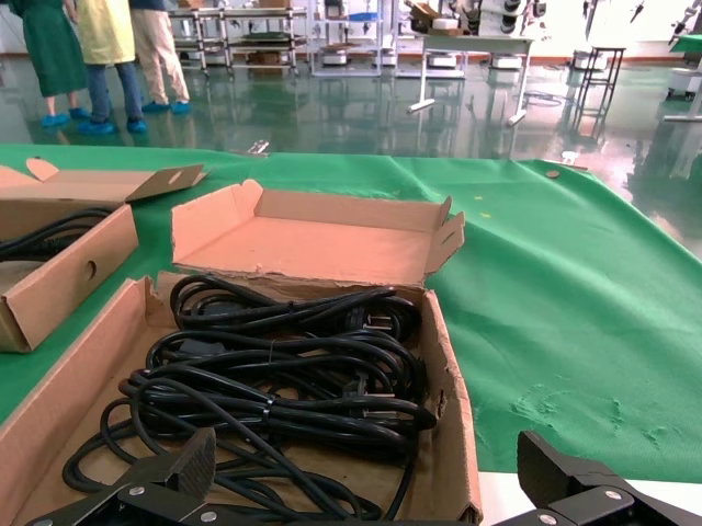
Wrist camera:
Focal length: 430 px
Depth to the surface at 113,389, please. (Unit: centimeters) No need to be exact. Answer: ~31 centimetres
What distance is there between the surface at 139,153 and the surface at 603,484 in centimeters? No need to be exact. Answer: ~81 centimetres
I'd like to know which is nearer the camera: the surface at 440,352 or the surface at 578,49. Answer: the surface at 440,352
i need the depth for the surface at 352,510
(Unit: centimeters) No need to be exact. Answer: ~24 centimetres
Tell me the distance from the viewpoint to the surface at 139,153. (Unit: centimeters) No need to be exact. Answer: ~74 centimetres
